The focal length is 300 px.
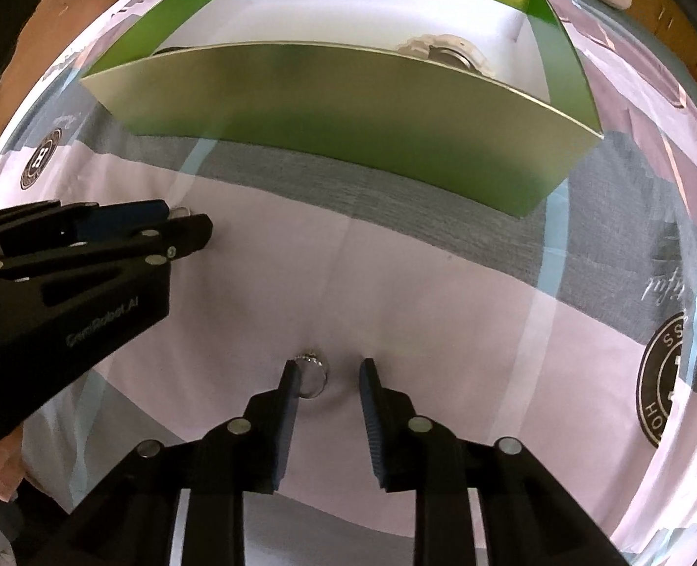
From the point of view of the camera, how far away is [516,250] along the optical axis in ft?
0.44

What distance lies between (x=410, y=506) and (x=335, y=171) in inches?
6.58

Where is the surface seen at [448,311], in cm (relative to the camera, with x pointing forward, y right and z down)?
(12.9, 4.4, 1.3)

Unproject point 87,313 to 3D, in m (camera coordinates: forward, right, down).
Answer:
(0.046, -0.055, 0.006)

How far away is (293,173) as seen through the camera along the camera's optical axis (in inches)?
5.85

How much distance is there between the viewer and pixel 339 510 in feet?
0.36

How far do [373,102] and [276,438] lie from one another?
0.12 metres

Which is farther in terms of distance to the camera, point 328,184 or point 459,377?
point 328,184

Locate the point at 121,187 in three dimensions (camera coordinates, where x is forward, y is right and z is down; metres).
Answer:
(0.157, -0.154, -0.068)

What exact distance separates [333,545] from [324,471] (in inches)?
1.72

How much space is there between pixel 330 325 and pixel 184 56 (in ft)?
0.46

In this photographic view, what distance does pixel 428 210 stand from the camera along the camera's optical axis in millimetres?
140

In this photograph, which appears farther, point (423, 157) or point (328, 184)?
point (328, 184)

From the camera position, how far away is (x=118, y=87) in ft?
0.36

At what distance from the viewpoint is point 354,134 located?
12.5 centimetres

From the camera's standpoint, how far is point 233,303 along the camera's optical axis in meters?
0.13

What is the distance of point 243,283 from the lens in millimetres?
136

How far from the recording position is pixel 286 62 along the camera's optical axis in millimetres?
90

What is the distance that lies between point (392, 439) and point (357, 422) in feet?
0.16

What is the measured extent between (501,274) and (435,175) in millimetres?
57

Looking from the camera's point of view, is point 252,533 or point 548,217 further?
point 548,217
